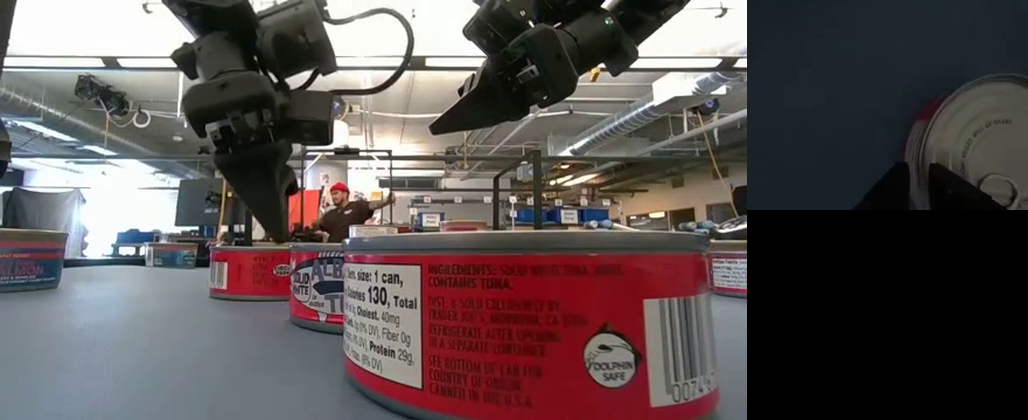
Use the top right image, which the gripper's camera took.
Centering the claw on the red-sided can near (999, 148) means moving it 4 centimeters right and 0 centimeters up.
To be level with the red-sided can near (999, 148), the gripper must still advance 2 centimeters.
